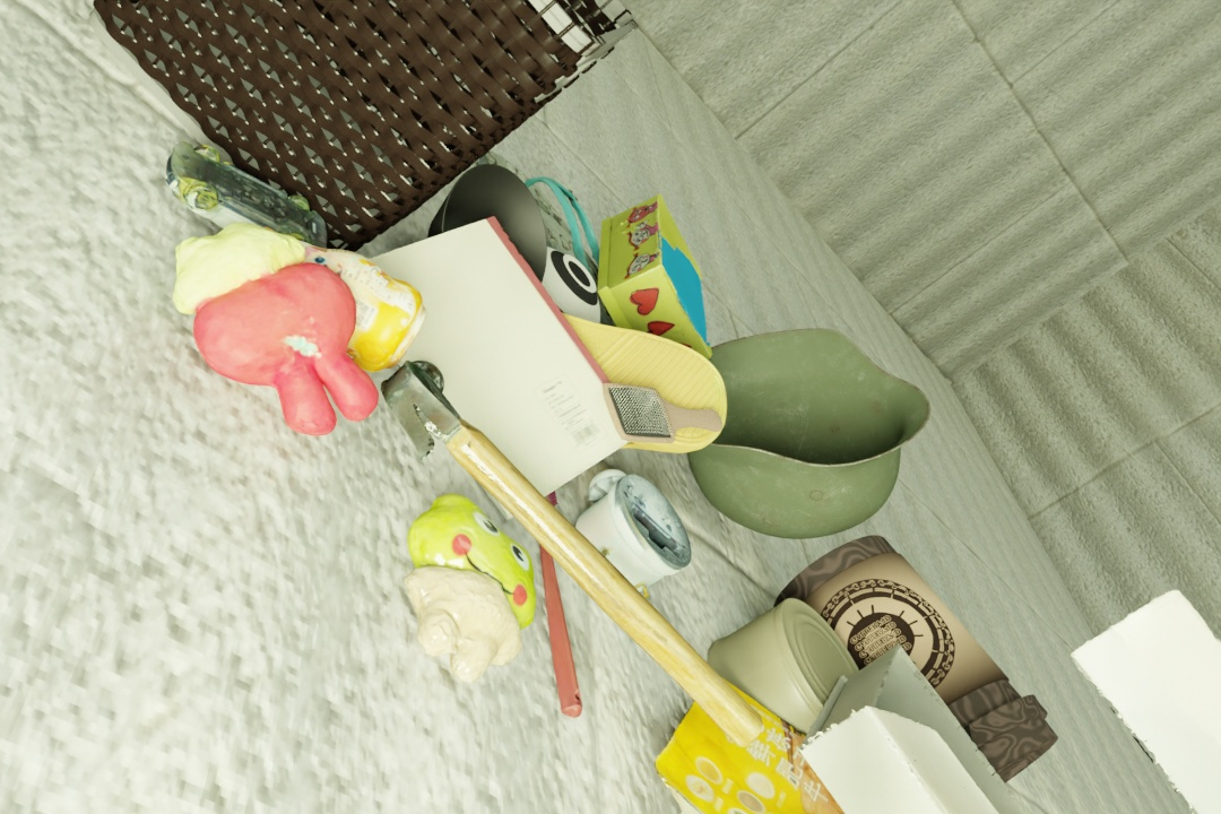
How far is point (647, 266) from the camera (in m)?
1.059
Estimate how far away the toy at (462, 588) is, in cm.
58.9
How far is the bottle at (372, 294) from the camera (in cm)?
64.2
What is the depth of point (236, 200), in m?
0.634
